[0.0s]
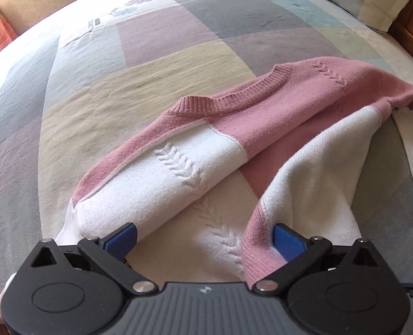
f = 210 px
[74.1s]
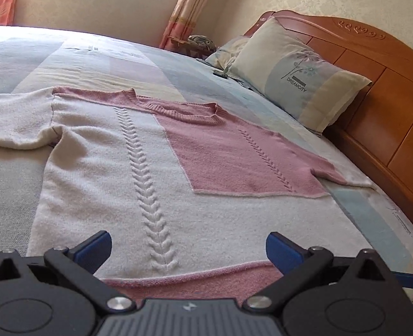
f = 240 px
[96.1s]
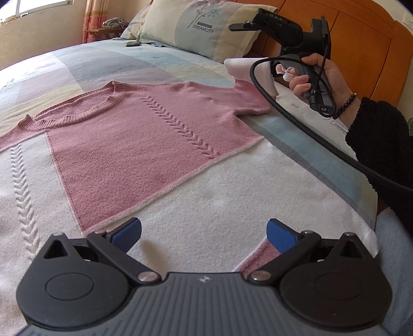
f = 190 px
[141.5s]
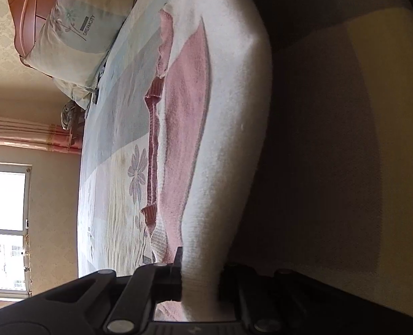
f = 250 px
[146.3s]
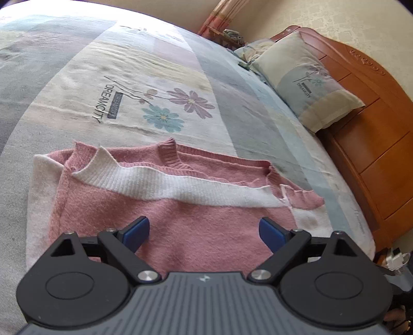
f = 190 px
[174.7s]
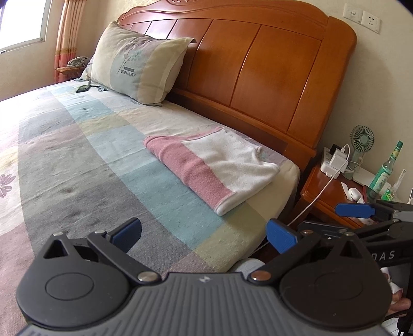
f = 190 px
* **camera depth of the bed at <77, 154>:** 17.8 in.
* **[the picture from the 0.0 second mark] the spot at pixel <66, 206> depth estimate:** 8.2 in.
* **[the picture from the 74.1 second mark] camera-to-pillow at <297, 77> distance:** 35.8 in.
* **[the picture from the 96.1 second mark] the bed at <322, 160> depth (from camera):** 12.7 in.
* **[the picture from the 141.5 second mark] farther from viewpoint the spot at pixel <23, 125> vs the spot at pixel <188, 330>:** The spot at pixel <23, 125>.
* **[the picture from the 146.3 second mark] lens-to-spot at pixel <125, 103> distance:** 10.8 in.
